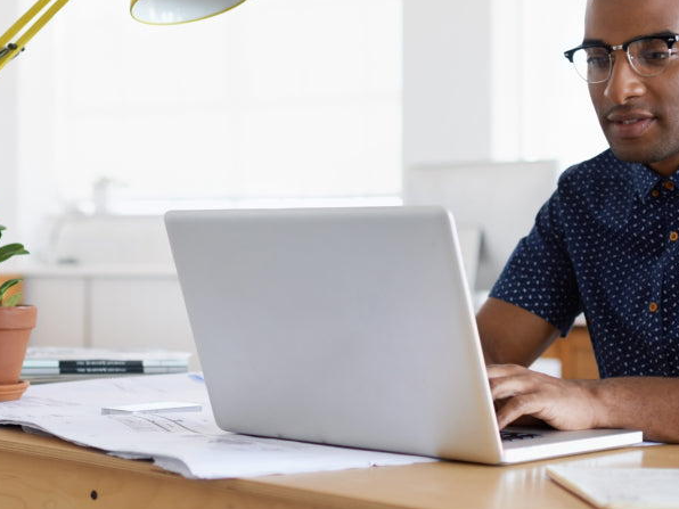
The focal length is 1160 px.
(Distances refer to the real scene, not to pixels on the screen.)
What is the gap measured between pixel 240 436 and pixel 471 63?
3.84 m

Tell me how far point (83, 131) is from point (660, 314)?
4.88m

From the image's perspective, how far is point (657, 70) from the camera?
4.42 feet

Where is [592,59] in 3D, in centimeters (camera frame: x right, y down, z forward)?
(30, -23, 137)

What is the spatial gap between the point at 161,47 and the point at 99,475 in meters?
4.93

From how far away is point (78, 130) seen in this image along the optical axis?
19.6 feet

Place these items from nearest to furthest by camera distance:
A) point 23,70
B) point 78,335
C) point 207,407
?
point 207,407 < point 78,335 < point 23,70

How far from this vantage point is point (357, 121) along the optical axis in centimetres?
524

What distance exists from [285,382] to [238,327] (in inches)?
2.5

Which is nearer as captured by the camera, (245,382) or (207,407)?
(245,382)

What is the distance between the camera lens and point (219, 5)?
58.0 inches

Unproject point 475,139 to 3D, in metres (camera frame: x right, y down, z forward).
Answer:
(0.55, -0.47, 4.74)

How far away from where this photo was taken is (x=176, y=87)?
572 cm

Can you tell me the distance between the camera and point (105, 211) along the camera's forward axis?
18.5ft

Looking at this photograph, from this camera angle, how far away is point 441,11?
4819 mm

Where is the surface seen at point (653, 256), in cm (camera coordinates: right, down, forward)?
(39, 0, 147)

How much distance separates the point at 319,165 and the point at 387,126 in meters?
0.39

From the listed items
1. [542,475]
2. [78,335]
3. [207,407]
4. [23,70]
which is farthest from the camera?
[23,70]

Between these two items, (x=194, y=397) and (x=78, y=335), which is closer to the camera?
(x=194, y=397)

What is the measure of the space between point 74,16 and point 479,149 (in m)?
2.43

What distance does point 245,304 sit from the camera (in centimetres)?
101

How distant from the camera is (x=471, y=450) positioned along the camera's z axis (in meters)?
0.95

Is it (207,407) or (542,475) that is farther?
(207,407)
